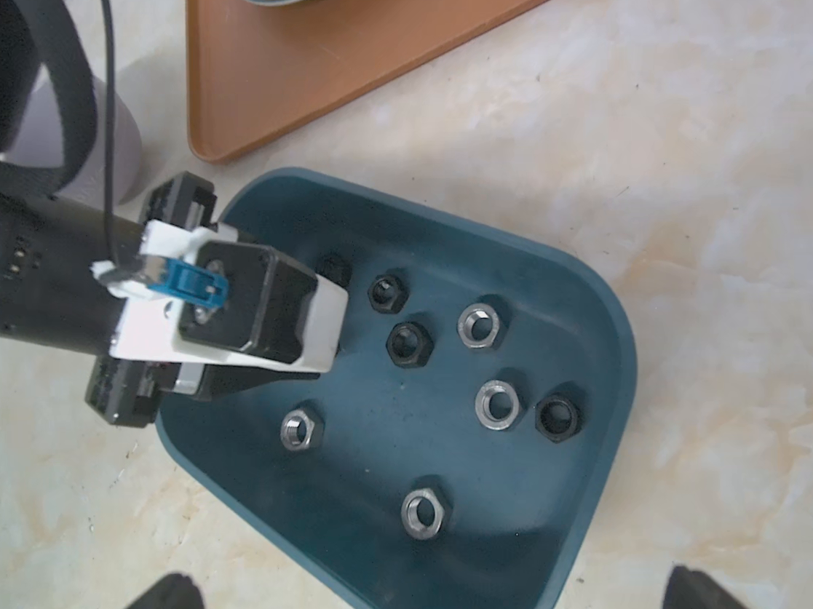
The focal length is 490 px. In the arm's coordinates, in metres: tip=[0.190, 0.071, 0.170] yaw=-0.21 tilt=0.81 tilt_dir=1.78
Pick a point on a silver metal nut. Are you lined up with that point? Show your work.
Silver metal nut: at (480, 324)
Where the gripper would land, going straight down: (565, 496)
Error right in the image: about -0.043 m
Error up in the image: about 0.083 m
Image right, in the arm's axes = (cos(yaw), sin(yaw)) = (cos(-0.21), sin(-0.21)) = (0.978, -0.208)
Image up, in the arm's axes = (-sin(yaw), cos(yaw)) = (0.208, 0.978)
Move = error right * image right + error up * image up = -0.043 * (0.978, -0.208) + 0.083 * (0.208, 0.978) = (-0.025, 0.090) m
Goal = tip + move = (0.190, 0.071) + (-0.025, 0.090) = (0.165, 0.161) m
Length of the move = sqrt((-0.025)^2 + 0.090^2) = 0.093 m
Lined up (within 0.02 m)? 0.093 >= 0.02, so no
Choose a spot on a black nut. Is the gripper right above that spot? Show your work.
Black nut: at (408, 342)
Where the gripper would land, going straight down: (565, 496)
Error right in the image: about -0.085 m
Error up in the image: about 0.075 m
Image right, in the arm's axes = (cos(yaw), sin(yaw)) = (cos(-0.21), sin(-0.21)) = (0.978, -0.208)
Image up, in the arm's axes = (-sin(yaw), cos(yaw)) = (0.208, 0.978)
Move = error right * image right + error up * image up = -0.085 * (0.978, -0.208) + 0.075 * (0.208, 0.978) = (-0.068, 0.091) m
Goal = tip + move = (0.190, 0.071) + (-0.068, 0.091) = (0.122, 0.162) m
Length of the move = sqrt((-0.068)^2 + 0.091^2) = 0.114 m
Lined up (within 0.02 m)? 0.114 >= 0.02, so no
